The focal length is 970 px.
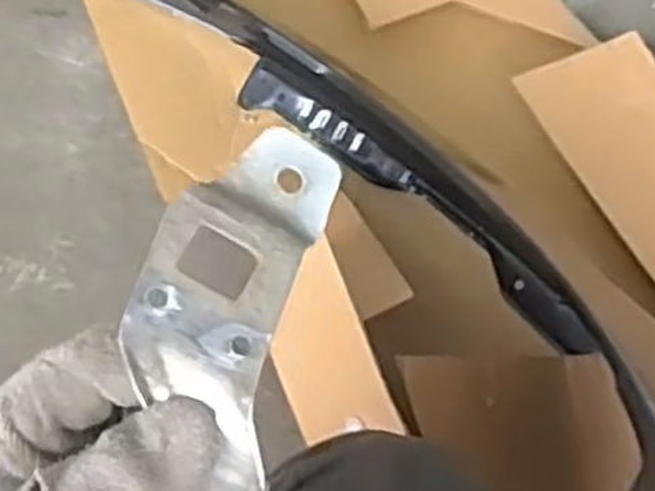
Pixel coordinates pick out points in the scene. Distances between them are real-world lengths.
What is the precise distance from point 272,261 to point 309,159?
3.8cm

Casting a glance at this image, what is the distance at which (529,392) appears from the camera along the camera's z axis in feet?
2.562

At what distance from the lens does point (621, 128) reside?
972 millimetres

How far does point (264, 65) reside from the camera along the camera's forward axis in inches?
38.76

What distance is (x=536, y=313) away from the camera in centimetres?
83.4

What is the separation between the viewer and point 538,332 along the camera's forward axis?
814 mm

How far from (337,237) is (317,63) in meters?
0.140

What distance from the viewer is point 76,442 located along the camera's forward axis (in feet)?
0.909

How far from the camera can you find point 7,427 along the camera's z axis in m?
0.269

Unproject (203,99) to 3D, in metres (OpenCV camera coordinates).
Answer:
(-0.127, -0.150, 0.991)

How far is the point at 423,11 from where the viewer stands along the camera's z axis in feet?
3.425

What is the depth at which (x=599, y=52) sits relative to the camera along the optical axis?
3.220 feet

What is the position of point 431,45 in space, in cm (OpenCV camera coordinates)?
(10.4, -20.5, 102.6)

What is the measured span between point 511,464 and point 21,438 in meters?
0.548

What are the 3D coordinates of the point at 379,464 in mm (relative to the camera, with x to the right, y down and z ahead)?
(22, 97, 444)
